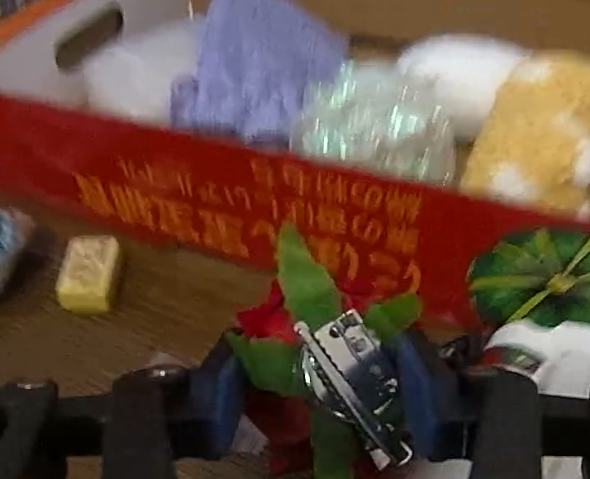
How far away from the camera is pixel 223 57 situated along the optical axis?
31.1cm

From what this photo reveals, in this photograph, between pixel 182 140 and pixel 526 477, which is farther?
pixel 182 140

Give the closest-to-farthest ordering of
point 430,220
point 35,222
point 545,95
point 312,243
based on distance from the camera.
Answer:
point 430,220
point 312,243
point 545,95
point 35,222

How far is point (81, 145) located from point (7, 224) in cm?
5.0

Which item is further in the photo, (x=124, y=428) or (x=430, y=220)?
(x=430, y=220)

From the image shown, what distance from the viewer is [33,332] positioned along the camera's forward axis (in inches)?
9.19

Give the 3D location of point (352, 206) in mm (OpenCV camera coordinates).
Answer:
(19, -11, 199)

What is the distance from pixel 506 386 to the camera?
89mm

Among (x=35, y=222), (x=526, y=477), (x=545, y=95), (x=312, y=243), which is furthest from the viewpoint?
(x=35, y=222)

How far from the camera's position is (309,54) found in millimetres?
342

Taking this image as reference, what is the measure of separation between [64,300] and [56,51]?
0.546 ft

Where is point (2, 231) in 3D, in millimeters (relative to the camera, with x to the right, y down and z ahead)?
(-125, -2, 243)

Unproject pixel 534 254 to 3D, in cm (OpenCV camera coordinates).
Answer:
(7.4, 0.5, 18.0)

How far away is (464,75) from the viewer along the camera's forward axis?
27.7cm

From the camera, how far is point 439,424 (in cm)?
9.0

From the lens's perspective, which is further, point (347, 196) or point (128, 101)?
point (128, 101)

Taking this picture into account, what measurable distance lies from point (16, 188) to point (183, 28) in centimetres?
13.1

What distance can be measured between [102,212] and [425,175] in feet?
0.461

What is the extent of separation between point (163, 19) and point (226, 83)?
0.147 metres

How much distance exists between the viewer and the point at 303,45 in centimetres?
34.5

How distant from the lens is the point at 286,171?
20.0 cm

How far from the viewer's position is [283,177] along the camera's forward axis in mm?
202

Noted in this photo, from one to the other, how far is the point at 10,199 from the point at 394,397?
24.8 cm
